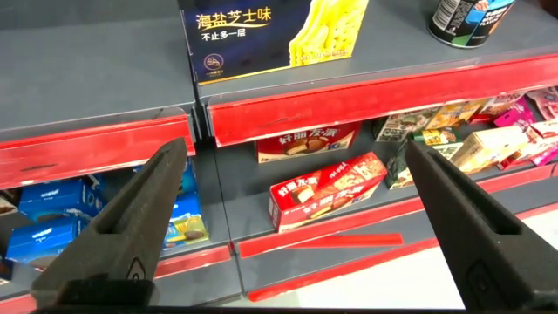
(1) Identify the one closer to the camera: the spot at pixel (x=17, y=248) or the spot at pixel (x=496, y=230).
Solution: Looking at the spot at pixel (x=17, y=248) and the spot at pixel (x=496, y=230), the camera sits closer to the spot at pixel (x=496, y=230).
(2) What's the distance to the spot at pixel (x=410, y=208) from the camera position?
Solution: The spot at pixel (x=410, y=208) is at a depth of 67.6 centimeters.
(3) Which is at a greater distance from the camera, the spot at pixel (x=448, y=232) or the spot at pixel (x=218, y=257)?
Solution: Looking at the spot at pixel (x=448, y=232) and the spot at pixel (x=218, y=257), the one further back is the spot at pixel (x=218, y=257).
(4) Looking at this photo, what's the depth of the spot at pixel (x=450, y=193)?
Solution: The photo places the spot at pixel (x=450, y=193) at a depth of 9.0 centimeters.
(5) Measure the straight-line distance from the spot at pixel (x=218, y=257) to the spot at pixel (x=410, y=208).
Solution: Going straight from the spot at pixel (x=218, y=257) to the spot at pixel (x=410, y=208) covers 45.9 centimeters.
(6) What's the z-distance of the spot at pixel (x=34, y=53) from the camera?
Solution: The depth of the spot at pixel (x=34, y=53) is 29.1 centimeters.
